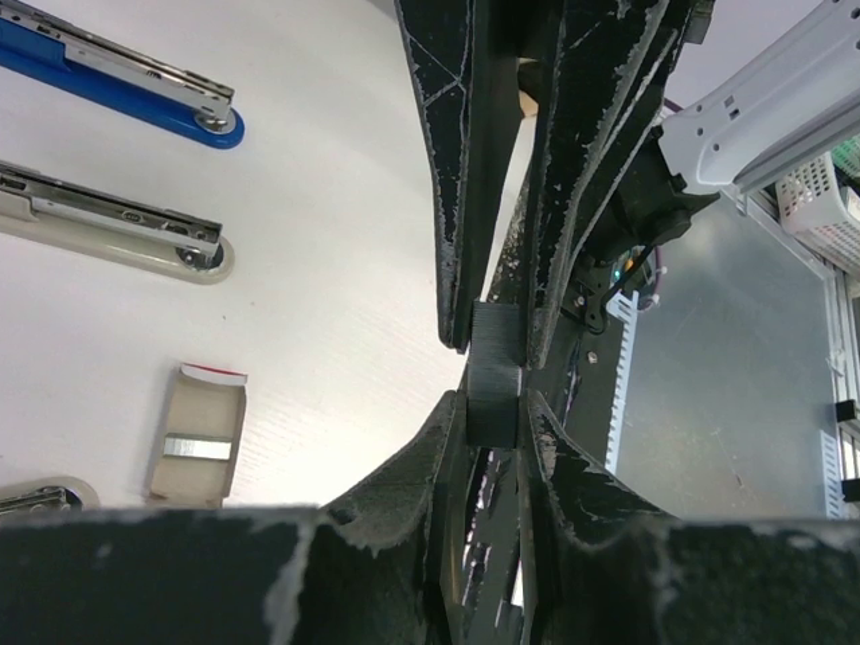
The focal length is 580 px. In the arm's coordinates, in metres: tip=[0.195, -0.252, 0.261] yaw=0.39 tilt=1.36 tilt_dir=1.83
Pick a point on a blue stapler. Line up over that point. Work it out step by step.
Blue stapler: at (32, 43)
Going straight down, the gripper lands at: (271, 511)
Gap right in the image ≈ -0.183 m
Gap up in the image ≈ 0.249 m
Image right, in the arm's axes = (cos(yaw), sin(yaw)) = (cos(0.39), sin(0.39)) = (0.925, 0.380)
Image up, in the arm's axes = (-sin(yaw), cos(yaw)) = (-0.380, 0.925)
Move = gap right × image right + gap up × image up = -0.183 × (0.925, 0.380) + 0.249 × (-0.380, 0.925) = (-0.264, 0.161) m
Goal = tip + move = (0.195, -0.252) + (-0.264, 0.161) = (-0.069, -0.091) m
Length of the move = √((-0.264)² + 0.161²) = 0.309 m
Lined up already (within 0.02 m)? 0.309 ≥ 0.02, so no
